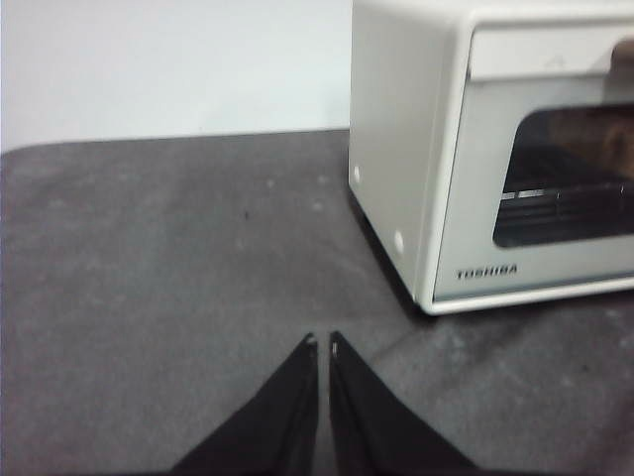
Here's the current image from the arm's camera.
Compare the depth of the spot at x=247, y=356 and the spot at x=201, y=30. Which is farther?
the spot at x=201, y=30

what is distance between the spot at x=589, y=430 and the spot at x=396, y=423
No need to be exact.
228 millimetres

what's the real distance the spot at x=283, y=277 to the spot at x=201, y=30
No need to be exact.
422 millimetres

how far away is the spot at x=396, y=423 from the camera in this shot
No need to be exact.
76 millimetres

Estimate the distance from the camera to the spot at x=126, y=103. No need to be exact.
650 millimetres

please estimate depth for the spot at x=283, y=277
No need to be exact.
371 millimetres

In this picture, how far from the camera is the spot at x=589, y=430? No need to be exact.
246 millimetres

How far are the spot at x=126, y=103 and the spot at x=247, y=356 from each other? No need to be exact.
504 millimetres

